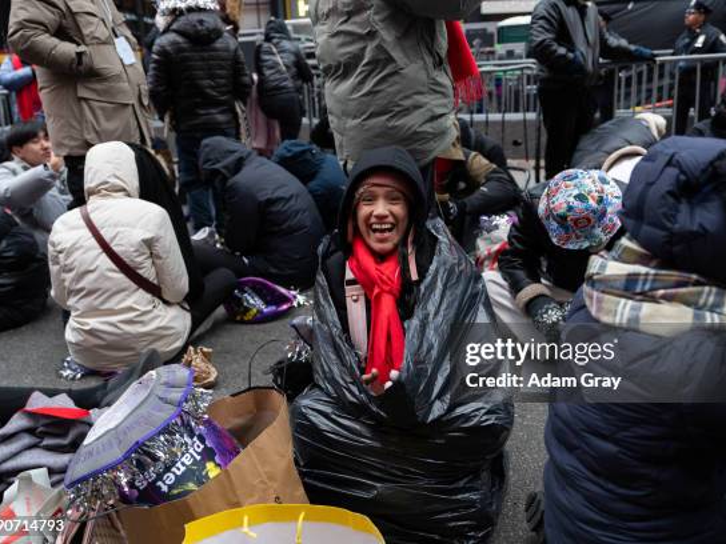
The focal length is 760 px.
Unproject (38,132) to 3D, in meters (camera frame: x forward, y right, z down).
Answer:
(4.89, -2.08, -0.89)

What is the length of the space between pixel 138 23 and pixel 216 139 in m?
8.94

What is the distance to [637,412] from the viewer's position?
1538mm

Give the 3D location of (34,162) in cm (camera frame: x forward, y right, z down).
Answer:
(490, -211, -71)

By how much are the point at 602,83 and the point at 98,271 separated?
5.25 meters

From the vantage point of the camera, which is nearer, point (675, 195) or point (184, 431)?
point (675, 195)

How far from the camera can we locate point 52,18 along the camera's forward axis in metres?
4.14

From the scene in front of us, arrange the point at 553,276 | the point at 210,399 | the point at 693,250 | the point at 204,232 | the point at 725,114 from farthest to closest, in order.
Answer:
the point at 204,232 → the point at 725,114 → the point at 553,276 → the point at 210,399 → the point at 693,250

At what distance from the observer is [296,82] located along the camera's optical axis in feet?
22.1

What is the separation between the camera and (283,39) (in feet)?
21.5

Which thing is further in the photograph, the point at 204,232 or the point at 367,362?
the point at 204,232

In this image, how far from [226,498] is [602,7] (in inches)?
467

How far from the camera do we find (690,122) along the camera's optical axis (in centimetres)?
707

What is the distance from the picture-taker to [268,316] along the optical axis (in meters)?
4.36

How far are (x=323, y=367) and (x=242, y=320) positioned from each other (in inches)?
84.3

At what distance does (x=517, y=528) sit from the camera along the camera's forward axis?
2.40m

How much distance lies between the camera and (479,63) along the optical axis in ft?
26.9

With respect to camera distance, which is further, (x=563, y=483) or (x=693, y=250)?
(x=563, y=483)

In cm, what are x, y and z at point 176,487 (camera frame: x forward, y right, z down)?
(190, -46, 54)

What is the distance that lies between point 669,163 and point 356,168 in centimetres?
119

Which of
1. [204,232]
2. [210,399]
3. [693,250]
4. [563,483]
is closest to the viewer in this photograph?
[693,250]

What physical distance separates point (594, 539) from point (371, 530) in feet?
1.69

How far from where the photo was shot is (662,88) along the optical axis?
270 inches
